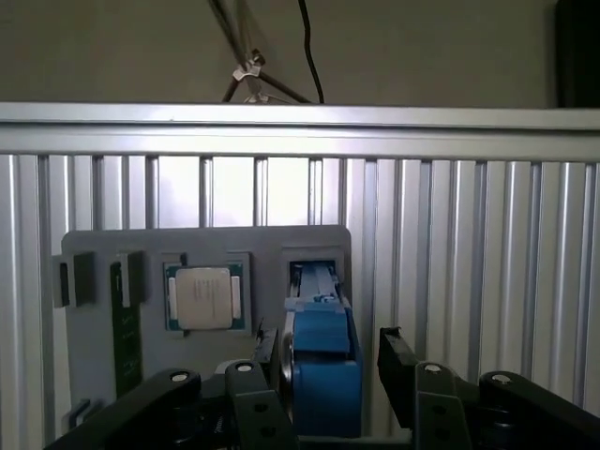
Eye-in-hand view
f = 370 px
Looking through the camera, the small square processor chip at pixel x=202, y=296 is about 24.8 centimeters away.
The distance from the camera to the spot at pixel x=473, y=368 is 27.2 centimeters.
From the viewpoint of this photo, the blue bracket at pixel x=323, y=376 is 11.5 centimeters away.
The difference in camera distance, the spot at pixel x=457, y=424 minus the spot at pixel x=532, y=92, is -96.1 centimeters.
